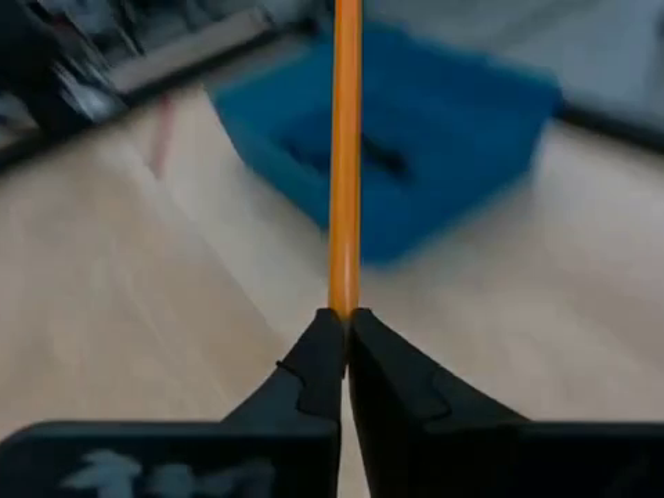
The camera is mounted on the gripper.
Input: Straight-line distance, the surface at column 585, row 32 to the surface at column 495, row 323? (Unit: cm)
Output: 270.8
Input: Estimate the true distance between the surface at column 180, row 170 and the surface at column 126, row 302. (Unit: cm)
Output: 17.5
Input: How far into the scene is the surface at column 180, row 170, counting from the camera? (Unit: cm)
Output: 45.7
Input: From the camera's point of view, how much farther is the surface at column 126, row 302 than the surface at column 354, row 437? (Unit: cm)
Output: 9.8
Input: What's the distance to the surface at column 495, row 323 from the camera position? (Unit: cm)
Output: 26.9
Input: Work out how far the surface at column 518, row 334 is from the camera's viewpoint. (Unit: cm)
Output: 26.2
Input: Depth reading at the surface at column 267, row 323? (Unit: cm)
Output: 29.6
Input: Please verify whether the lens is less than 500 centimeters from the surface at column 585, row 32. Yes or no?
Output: Yes
